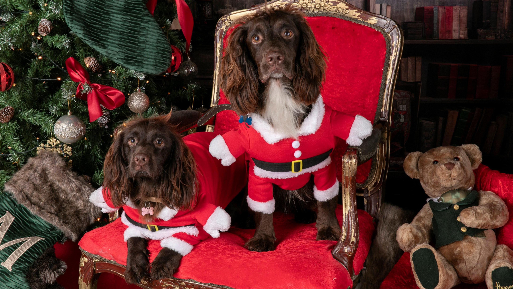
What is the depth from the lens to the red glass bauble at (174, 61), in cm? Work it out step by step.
Edges: (174, 45), (169, 73)
Physical span across the line of sight ≈ 17.3 cm
Apparent span = √((174 - 169)² + (73 - 45)²) = 28 px
Focal length ≈ 390 px
Distance from the camera = focal length × physical span / apparent span = 390 × 17.3 / 28 = 241.0 cm
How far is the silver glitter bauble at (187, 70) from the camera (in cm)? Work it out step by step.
Edges: (194, 63), (181, 77)
Physical span across the line of sight ≈ 13.1 cm
Apparent span = √((194 - 181)² + (77 - 63)²) = 19 px
Distance from the camera = focal length × physical span / apparent span = 390 × 13.1 / 19 = 268.9 cm
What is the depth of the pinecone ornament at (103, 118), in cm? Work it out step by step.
Edges: (105, 107), (100, 127)
Physical span across the line of sight ≈ 11.5 cm
Apparent span = √((105 - 100)² + (127 - 107)²) = 21 px
Distance from the camera = focal length × physical span / apparent span = 390 × 11.5 / 21 = 213.6 cm
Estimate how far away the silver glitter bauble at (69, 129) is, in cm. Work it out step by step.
Edges: (57, 138), (82, 120)
Physical span across the line of sight ≈ 15.5 cm
Apparent span = √((82 - 57)² + (138 - 120)²) = 31 px
Distance from the camera = focal length × physical span / apparent span = 390 × 15.5 / 31 = 195.0 cm
